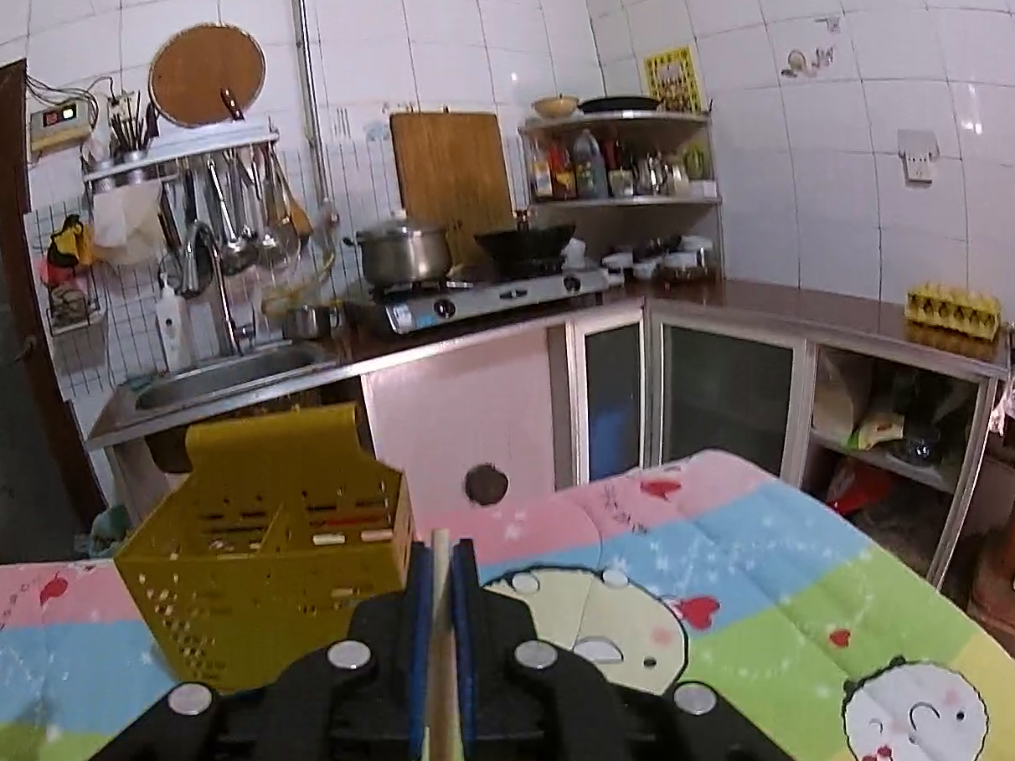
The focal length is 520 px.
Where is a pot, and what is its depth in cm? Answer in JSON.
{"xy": [401, 249], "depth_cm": 127.4}
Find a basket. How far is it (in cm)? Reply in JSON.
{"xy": [248, 571], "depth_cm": 21.9}
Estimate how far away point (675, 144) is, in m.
1.642
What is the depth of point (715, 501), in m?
0.387
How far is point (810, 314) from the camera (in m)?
1.075
